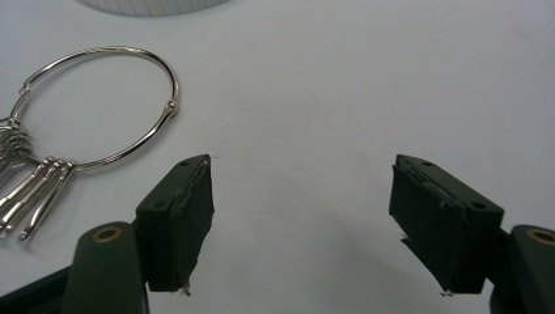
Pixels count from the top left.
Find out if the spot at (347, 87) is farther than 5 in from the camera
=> Yes
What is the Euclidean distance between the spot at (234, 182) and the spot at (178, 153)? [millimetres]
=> Roughly 34 mm
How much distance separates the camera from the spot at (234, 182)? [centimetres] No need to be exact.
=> Roughly 14 cm
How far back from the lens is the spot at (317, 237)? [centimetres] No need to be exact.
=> Roughly 12 cm
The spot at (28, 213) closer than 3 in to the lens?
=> No
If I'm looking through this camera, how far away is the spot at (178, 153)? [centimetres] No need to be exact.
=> Roughly 14 cm
